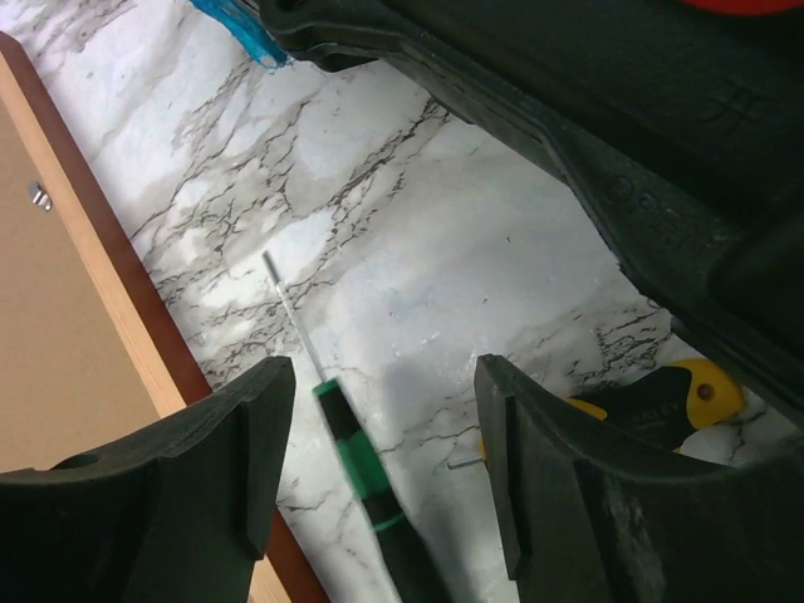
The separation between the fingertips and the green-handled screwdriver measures 7.9 cm.
